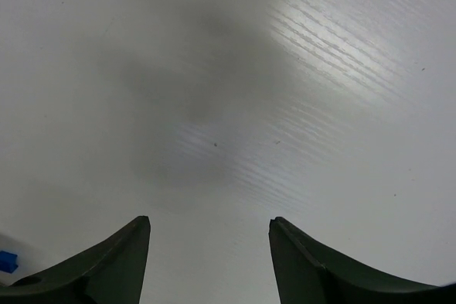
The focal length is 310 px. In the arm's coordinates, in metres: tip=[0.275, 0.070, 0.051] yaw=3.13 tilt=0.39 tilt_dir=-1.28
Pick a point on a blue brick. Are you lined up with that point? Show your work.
Blue brick: pixel (5, 260)
Where the gripper would land: (221, 161)
Error right in the picture ≈ -0.196 m
Error up in the picture ≈ -0.105 m
Picture right, in the arm's axes = (cos(yaw), sin(yaw)) = (cos(3.13), sin(3.13)) = (-1.000, 0.012)
Picture up, in the arm's axes = (-sin(yaw), cos(yaw)) = (-0.012, -1.000)
Move = error right × picture right + error up × picture up = -0.196 × (-1.000, 0.012) + (-0.105) × (-0.012, -1.000) = (0.197, 0.103) m
Goal = tip + move = (0.275, 0.070) + (0.197, 0.103) = (0.472, 0.173) m
Distance to move = √(0.197² + 0.103²) = 0.222 m
Lined up (within 0.02 m)? 0.222 ≥ 0.02, so no
